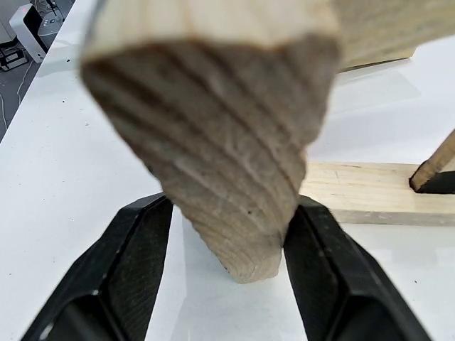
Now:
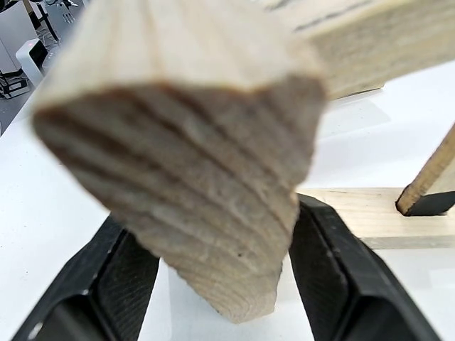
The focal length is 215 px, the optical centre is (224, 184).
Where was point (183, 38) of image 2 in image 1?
out of view
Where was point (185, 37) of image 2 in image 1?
out of view
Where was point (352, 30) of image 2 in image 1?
out of view
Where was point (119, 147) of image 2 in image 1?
moved
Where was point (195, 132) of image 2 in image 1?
moved
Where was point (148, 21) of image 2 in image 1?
out of view
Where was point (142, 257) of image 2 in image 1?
on the gripper
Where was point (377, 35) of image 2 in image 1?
out of view
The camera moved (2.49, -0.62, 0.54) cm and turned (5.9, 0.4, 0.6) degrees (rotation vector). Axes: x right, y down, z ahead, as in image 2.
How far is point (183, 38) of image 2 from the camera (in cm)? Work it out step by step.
In image 1: out of view, so can't triangulate
Depth ~ 3.8 cm
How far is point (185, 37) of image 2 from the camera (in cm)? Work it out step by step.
In image 1: out of view, so can't triangulate
Depth ~ 3.8 cm
